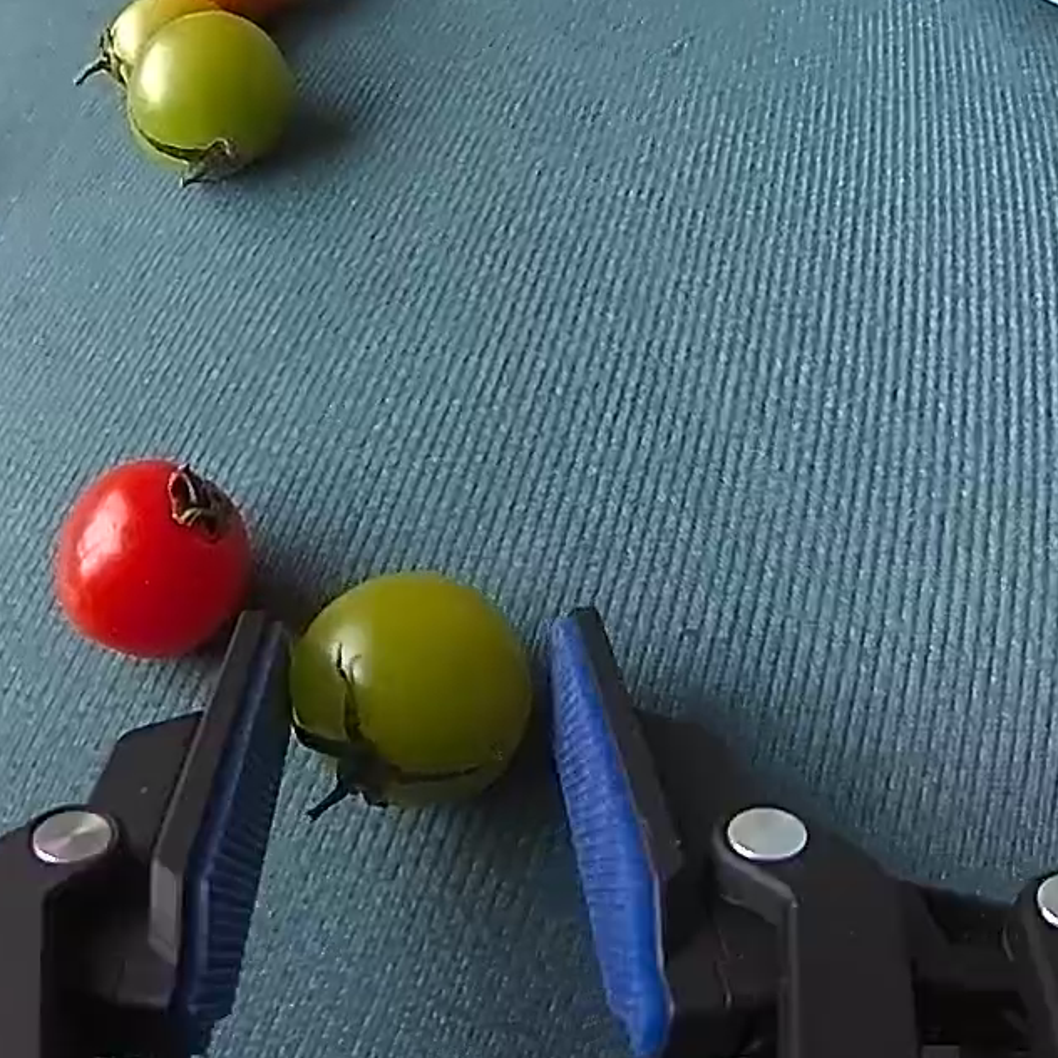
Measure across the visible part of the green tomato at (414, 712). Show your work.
True size ≈ 2.8 cm
Edge pixels: (394, 572), (427, 803)
Size in pixels = √((427 − 394)² + (803 − 572)²) = 233 px
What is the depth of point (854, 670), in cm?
12.4
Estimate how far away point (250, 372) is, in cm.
18.1
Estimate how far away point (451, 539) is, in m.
0.151
